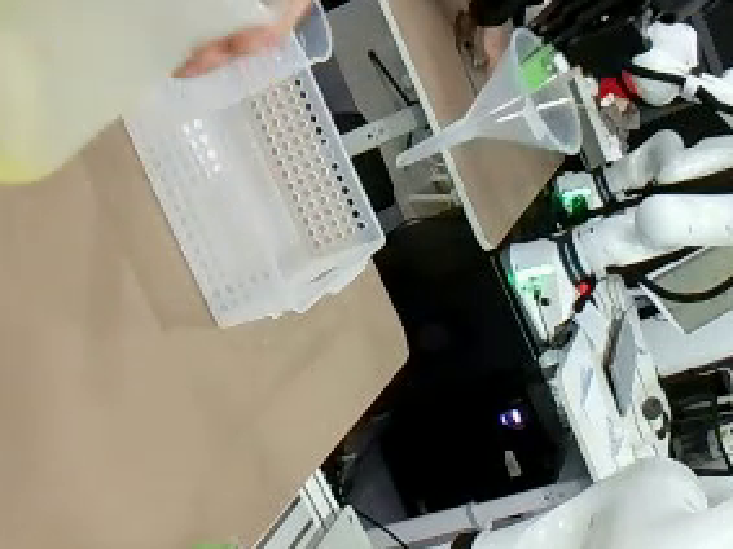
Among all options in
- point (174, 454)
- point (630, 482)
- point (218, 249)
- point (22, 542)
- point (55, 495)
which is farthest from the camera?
point (630, 482)

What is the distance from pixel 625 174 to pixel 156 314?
7.370 ft

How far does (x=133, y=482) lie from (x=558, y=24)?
0.465 metres

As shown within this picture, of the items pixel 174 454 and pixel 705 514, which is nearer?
pixel 174 454

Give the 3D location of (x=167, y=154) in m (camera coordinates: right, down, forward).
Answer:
(-0.151, -0.090, 0.693)

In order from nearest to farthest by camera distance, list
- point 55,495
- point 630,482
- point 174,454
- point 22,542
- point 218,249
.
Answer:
point 22,542, point 55,495, point 174,454, point 218,249, point 630,482

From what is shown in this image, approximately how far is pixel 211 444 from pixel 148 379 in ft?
0.229

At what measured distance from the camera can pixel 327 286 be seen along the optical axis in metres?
0.733

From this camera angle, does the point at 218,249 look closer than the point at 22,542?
No

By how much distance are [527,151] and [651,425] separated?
846 millimetres

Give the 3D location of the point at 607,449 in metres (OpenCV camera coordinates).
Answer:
(0.537, 0.395, 2.038)

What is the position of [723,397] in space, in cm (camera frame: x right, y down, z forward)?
(176.7, 61.4, 439.8)

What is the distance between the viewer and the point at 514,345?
6.535 feet

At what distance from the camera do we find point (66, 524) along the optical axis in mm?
508

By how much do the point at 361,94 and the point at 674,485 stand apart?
3174 millimetres

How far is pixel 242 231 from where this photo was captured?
0.789 meters

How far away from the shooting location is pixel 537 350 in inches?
77.22

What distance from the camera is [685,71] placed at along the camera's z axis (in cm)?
182.5

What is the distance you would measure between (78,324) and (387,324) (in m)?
0.464

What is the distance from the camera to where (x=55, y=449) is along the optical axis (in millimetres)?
525

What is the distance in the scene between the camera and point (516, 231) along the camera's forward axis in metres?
2.149

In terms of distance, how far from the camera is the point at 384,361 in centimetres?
95.6
